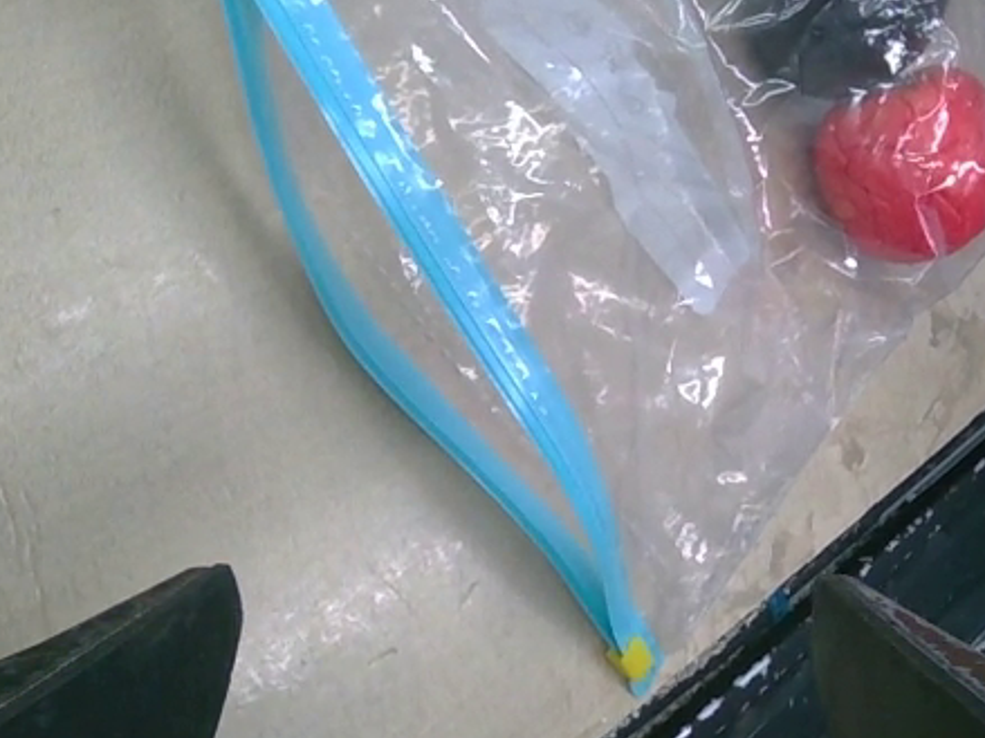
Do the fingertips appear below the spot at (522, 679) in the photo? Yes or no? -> No.
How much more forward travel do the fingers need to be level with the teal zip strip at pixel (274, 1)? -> Approx. 11 cm.
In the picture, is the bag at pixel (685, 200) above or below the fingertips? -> Above.
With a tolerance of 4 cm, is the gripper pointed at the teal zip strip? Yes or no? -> No.
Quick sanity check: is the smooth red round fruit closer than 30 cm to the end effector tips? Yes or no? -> Yes.
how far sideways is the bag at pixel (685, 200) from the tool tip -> 5 cm right.
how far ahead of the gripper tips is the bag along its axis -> Approx. 20 cm.
